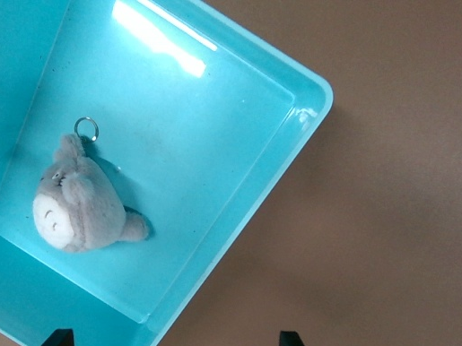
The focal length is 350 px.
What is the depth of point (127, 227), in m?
0.344
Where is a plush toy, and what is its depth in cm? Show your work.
Position in the image: (81, 215)
Endpoints: (42, 237), (110, 182)
Size in the image = √((110 - 42)² + (237 - 182)²) = 87 px
Real size ≈ 8.0 cm
Depth = focal length × real size / size in the image = 350 × 8.0 / 87 = 32.2 cm
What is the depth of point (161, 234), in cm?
37.0
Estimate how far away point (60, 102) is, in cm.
34.1
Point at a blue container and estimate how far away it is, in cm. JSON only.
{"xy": [204, 112], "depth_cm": 32.1}
